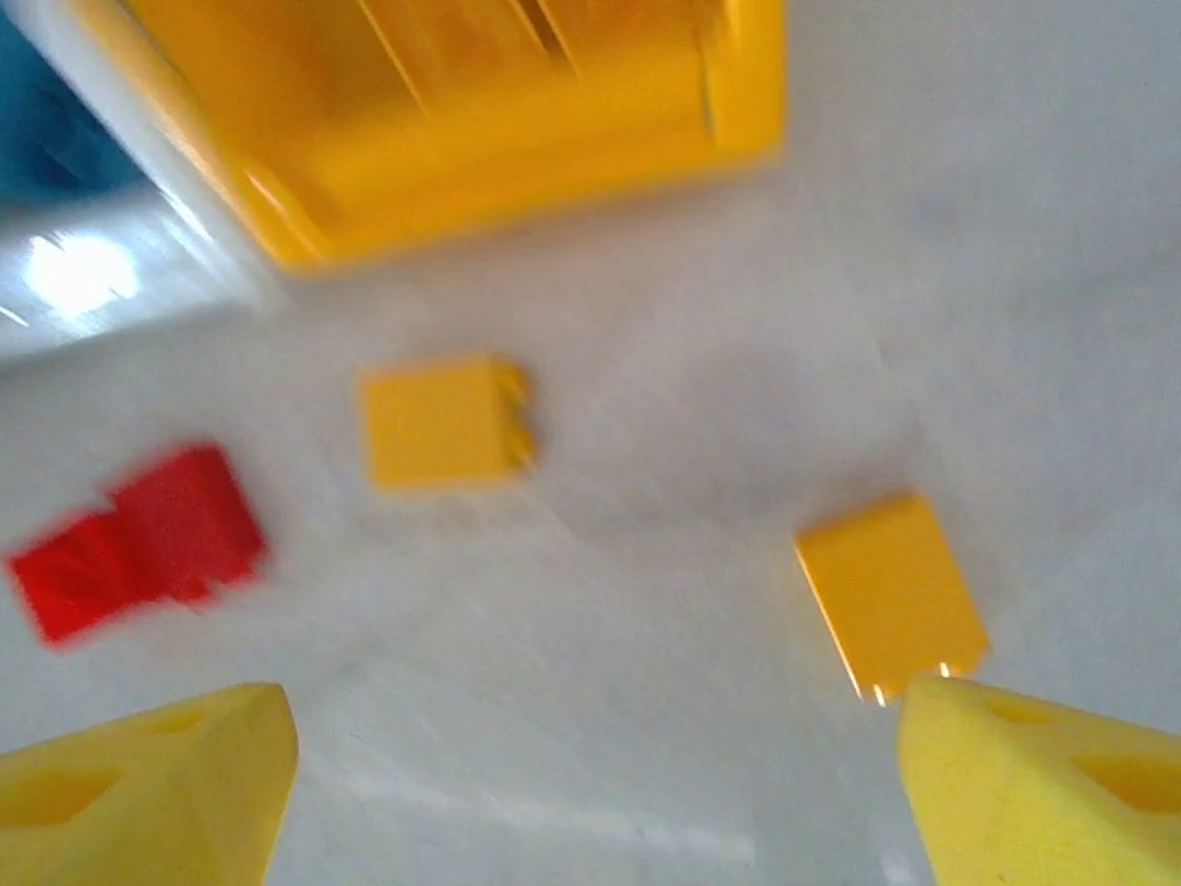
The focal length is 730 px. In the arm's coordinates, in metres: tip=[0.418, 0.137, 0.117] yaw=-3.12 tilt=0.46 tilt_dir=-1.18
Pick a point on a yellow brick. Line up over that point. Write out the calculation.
Yellow brick: at (443, 421)
Where the gripper would land: (659, 567)
Gap right in the image ≈ -0.052 m
Gap up in the image ≈ 0.039 m
Image right, in the arm's axes = (cos(yaw), sin(yaw)) = (cos(-3.12), sin(-3.12)) = (-1.000, -0.022)
Image up, in the arm's axes = (-sin(yaw), cos(yaw)) = (0.022, -1.000)
Move = gap right × image right + gap up × image up = -0.052 × (-1.000, -0.022) + 0.039 × (0.022, -1.000) = (0.053, -0.038) m
Goal = tip + move = (0.418, 0.137) + (0.053, -0.038) = (0.471, 0.099) m
Distance to move = √(0.053² + (-0.038)²) = 0.065 m
Lined up before moving (within 0.02 m)? 0.065 ≥ 0.02, so no
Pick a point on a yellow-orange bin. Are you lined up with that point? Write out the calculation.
Yellow-orange bin: at (480, 130)
Where the gripper would land: (659, 567)
Gap right in the image ≈ -0.031 m
Gap up in the image ≈ 0.098 m
Image right, in the arm's axes = (cos(yaw), sin(yaw)) = (cos(-3.12), sin(-3.12)) = (-1.000, -0.022)
Image up, in the arm's axes = (-sin(yaw), cos(yaw)) = (0.022, -1.000)
Move = gap right × image right + gap up × image up = -0.031 × (-1.000, -0.022) + 0.098 × (0.022, -1.000) = (0.033, -0.097) m
Goal = tip + move = (0.418, 0.137) + (0.033, -0.097) = (0.451, 0.040) m
Distance to move = √(0.033² + (-0.097)²) = 0.102 m
Lined up (within 0.02 m)? 0.102 ≥ 0.02, so no
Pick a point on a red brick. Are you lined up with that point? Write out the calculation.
Red brick: at (144, 538)
Where the gripper would land: (659, 567)
Gap right in the image ≈ -0.145 m
Gap up in the image ≈ 0.007 m
Image right, in the arm's axes = (cos(yaw), sin(yaw)) = (cos(-3.12), sin(-3.12)) = (-1.000, -0.022)
Image up, in the arm's axes = (-sin(yaw), cos(yaw)) = (0.022, -1.000)
Move = gap right × image right + gap up × image up = -0.145 × (-1.000, -0.022) + 0.007 × (0.022, -1.000) = (0.145, -0.004) m
Goal = tip + move = (0.418, 0.137) + (0.145, -0.004) = (0.563, 0.133) m
Distance to move = √(0.145² + (-0.004)²) = 0.145 m
Lined up (within 0.02 m)? 0.145 ≥ 0.02, so no
